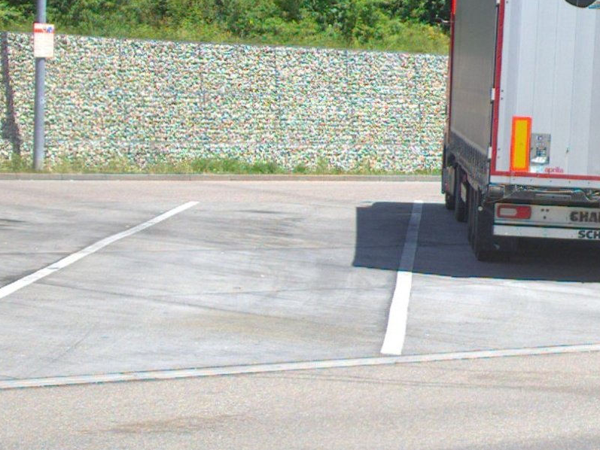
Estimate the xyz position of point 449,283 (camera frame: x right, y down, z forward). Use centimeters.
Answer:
(149, 58, 2566)

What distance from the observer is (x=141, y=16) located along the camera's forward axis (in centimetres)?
5278

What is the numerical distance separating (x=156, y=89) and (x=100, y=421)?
3671 centimetres

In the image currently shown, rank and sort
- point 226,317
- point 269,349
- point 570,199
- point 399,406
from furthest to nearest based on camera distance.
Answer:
point 570,199 > point 226,317 > point 269,349 > point 399,406

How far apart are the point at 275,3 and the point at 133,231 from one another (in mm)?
24404

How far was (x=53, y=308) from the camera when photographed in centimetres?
2153

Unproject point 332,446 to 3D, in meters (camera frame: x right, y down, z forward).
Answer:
(0.16, 1.10, 12.84)

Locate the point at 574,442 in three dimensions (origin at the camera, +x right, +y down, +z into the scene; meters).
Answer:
(1.40, 1.10, 13.12)

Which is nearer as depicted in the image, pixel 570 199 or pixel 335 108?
pixel 570 199

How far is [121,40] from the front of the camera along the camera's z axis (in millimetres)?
50366

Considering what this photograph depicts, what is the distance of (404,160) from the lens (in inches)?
2160

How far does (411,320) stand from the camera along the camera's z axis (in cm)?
2180

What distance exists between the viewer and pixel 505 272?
27.3 meters

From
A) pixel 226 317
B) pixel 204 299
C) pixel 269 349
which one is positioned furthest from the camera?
pixel 204 299

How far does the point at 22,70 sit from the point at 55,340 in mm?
30140

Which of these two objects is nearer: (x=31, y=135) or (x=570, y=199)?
(x=570, y=199)

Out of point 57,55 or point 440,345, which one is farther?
point 57,55

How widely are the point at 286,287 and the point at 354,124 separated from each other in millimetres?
29622

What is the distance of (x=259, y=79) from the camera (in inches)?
2070

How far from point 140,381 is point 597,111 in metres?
10.9

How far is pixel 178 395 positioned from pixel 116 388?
79 cm

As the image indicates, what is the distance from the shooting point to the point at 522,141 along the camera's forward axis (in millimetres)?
26708

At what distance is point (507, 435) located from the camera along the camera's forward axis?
1345 cm
